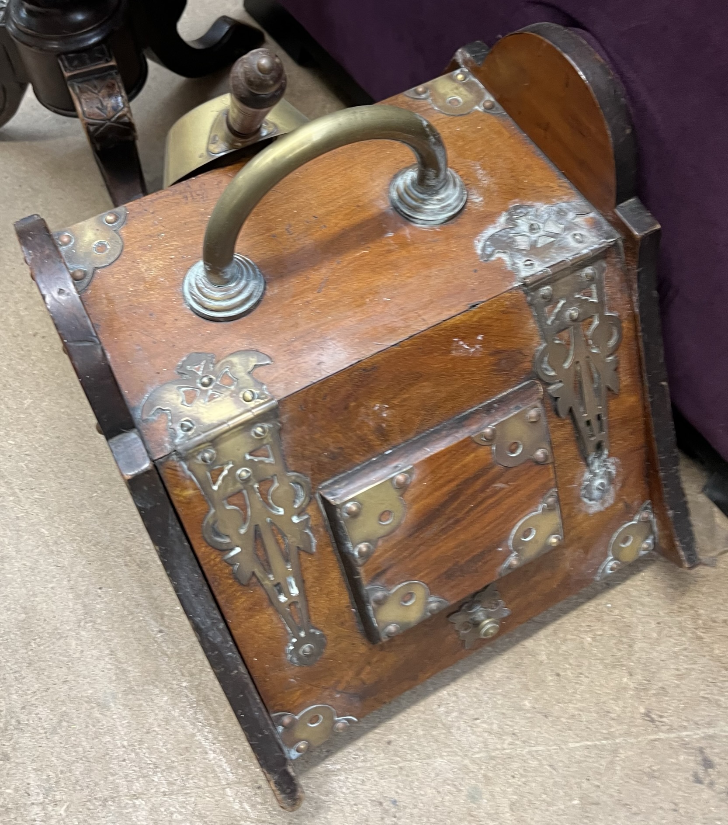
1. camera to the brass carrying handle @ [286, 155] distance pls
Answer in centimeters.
Roughly 65.5 cm from the viewpoint.
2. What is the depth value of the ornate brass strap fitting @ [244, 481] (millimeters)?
Estimated at 688 mm.
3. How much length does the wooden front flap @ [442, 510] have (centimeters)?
15.0 cm, roughly.
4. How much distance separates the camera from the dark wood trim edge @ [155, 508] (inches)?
About 26.6 in.
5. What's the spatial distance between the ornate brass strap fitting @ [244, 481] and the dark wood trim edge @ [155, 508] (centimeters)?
Estimated: 5.0 cm.
